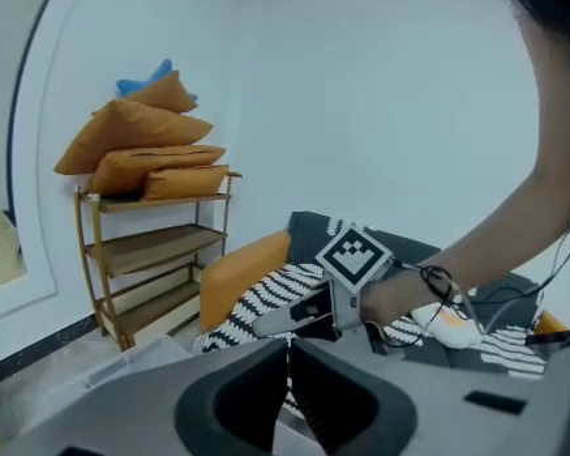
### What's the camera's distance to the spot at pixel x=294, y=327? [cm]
Around 21.4 centimeters

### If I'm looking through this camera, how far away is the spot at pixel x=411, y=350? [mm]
Around 500 millimeters

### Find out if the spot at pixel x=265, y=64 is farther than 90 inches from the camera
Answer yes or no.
No

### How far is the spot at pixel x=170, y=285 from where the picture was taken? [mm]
Around 1077 millimeters

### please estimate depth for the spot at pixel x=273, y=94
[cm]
Around 103.7 centimeters

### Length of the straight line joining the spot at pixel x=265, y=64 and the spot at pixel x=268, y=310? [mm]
Around 1341 millimeters

